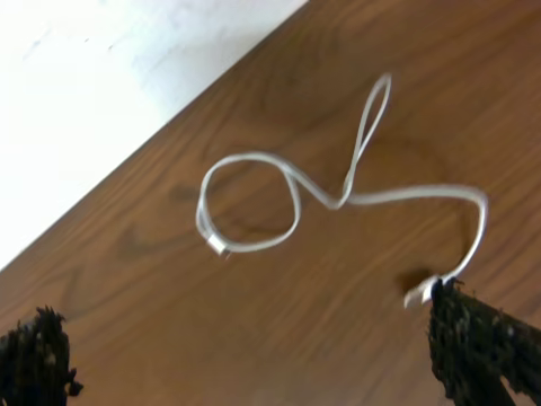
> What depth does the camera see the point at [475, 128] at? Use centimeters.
Roughly 29.8 cm from the viewpoint.
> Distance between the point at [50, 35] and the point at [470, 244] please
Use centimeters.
roughly 32.7 cm
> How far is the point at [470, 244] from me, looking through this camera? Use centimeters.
Depth: 28.1 cm.
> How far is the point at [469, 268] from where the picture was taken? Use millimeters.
Its depth is about 277 mm.
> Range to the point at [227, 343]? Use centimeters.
It's roughly 31.0 cm from the lens.
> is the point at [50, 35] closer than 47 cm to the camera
yep
